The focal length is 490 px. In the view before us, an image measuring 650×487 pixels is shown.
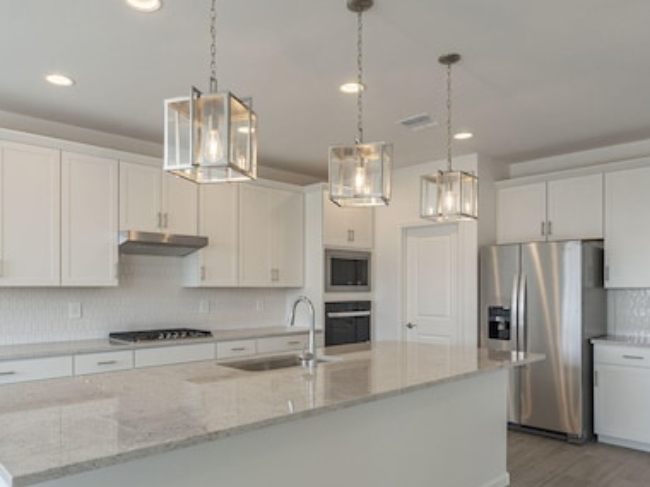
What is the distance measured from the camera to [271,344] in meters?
4.45

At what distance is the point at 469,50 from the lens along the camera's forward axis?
2.82 metres

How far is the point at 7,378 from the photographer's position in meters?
2.98

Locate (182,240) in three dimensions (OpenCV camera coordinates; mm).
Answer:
(-1179, -18, 4005)

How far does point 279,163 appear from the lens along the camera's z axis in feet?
17.3

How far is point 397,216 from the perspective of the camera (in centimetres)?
551

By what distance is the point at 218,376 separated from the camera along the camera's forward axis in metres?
2.31

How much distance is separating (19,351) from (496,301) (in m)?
3.95

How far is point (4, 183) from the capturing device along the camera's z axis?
3.27 meters

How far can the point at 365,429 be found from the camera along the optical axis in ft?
7.39

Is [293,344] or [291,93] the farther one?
[293,344]

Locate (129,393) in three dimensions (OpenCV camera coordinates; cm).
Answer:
(-80, 62, 193)

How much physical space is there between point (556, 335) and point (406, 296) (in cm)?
159

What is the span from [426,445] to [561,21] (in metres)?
2.23

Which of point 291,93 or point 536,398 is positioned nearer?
point 291,93

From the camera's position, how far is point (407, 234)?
5.49 m

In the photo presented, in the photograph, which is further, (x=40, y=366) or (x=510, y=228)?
(x=510, y=228)

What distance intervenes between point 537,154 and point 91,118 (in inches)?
161

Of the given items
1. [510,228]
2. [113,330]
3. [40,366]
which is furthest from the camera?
[510,228]

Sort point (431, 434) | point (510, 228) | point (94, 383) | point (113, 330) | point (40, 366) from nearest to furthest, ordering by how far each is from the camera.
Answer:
1. point (94, 383)
2. point (431, 434)
3. point (40, 366)
4. point (113, 330)
5. point (510, 228)

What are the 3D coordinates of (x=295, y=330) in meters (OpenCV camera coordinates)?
(-0.30, 0.86, 4.74)

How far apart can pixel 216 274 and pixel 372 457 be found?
8.44 ft

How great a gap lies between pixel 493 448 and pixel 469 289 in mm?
1997
